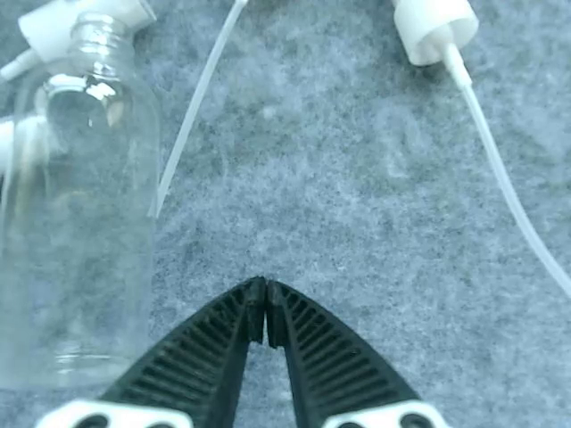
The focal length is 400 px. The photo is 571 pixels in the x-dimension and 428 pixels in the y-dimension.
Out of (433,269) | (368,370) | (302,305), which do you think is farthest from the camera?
(433,269)

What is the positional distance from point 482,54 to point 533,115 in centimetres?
2.7

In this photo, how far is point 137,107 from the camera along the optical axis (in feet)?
0.46

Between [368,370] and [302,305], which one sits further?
[302,305]

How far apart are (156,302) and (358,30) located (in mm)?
118

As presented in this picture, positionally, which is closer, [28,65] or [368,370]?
[368,370]

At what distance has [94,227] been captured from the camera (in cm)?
13.8

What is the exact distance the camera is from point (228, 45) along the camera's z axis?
14.7 centimetres

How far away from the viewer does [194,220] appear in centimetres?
13.8

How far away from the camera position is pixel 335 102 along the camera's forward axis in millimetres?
141

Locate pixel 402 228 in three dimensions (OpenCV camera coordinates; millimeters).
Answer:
(36, 5, 134)

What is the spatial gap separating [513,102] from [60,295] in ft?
0.54

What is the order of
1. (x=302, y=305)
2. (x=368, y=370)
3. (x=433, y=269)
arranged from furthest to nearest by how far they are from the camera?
1. (x=433, y=269)
2. (x=302, y=305)
3. (x=368, y=370)

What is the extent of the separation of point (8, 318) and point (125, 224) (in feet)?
0.16

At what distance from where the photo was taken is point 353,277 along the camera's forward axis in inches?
5.22

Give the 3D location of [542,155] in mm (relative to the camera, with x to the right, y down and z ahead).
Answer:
(82, -20, 134)

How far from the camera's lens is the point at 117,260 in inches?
5.42

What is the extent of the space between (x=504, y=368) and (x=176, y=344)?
10.0 cm

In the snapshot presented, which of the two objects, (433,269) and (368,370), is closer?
(368,370)

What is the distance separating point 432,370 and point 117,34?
0.493ft

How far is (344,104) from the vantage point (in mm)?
141

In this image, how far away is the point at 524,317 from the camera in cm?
12.8

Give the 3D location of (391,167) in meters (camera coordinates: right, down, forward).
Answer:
(0.032, -0.016, 0.137)
